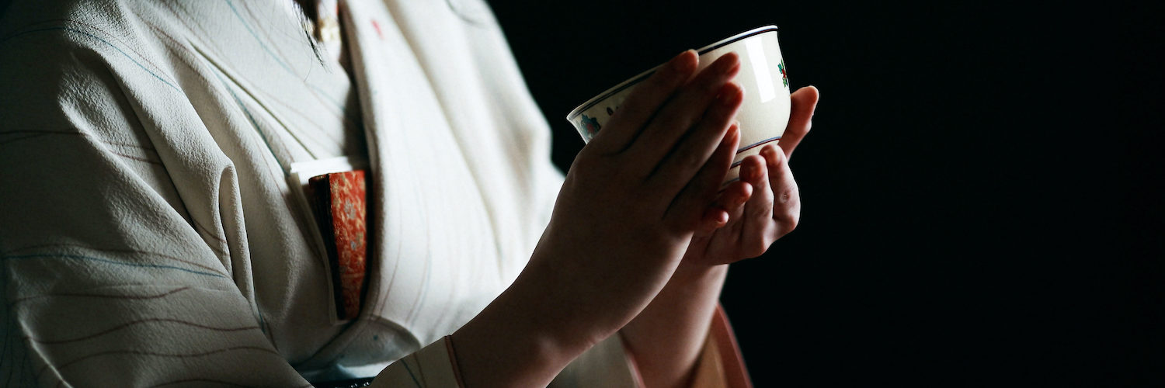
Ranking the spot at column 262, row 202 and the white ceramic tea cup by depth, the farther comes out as the spot at column 262, row 202.
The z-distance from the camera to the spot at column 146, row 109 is 513 millimetres.
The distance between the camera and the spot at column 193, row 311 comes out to 494 millimetres.
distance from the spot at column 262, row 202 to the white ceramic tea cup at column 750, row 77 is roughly 328 millimetres
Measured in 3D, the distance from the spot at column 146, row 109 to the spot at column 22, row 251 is 103 millimetres.
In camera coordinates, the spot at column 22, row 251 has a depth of 470 millimetres.
